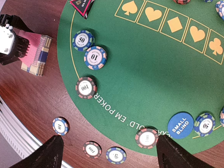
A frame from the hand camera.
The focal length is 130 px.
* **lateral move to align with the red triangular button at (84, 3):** left 0.053 m
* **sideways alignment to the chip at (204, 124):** right 0.163 m
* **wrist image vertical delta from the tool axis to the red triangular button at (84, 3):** up 0.126 m
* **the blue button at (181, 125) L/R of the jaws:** right
